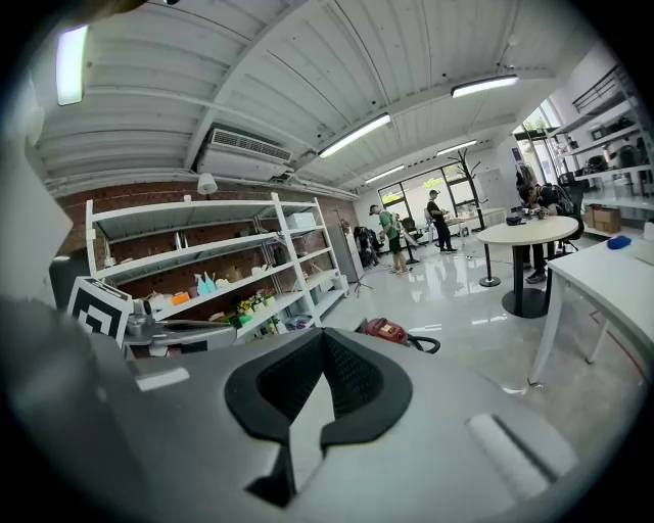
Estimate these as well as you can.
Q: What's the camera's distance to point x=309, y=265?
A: Approx. 3.04 m
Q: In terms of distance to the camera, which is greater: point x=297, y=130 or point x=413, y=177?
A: Point x=413, y=177
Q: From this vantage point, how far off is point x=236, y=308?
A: Approx. 1.52 m
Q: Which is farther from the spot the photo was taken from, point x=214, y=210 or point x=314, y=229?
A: Point x=314, y=229
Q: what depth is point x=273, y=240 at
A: Approx. 2.37 m
